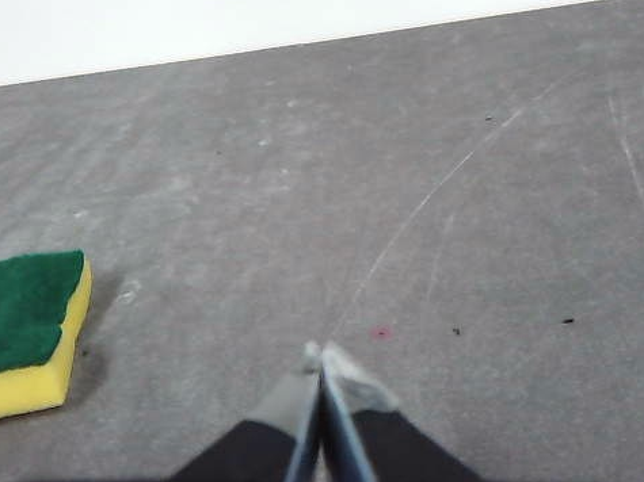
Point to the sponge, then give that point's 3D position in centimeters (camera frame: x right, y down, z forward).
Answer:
(7, 336), at (-15.2, 4.6, 29.7)

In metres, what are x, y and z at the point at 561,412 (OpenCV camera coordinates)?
(0.099, 0.071, 0.253)

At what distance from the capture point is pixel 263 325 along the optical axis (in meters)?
0.327

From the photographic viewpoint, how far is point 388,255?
362mm

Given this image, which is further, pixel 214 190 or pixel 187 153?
pixel 187 153

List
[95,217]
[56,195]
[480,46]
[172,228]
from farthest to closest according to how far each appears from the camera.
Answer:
1. [480,46]
2. [56,195]
3. [95,217]
4. [172,228]

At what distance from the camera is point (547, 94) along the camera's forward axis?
20.33 inches

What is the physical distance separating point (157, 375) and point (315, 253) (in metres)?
0.120

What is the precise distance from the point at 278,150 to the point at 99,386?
260mm

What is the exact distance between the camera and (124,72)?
769 mm

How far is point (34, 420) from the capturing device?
295 mm

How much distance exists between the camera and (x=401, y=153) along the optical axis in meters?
0.468

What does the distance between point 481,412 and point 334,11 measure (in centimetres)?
59.4

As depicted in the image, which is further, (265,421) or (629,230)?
(629,230)

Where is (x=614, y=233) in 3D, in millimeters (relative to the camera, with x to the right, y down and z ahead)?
(165, -4, 345)

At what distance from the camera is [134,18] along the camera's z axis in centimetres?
75.3

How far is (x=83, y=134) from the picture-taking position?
0.606 meters

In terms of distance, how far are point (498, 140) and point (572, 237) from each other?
0.137 metres
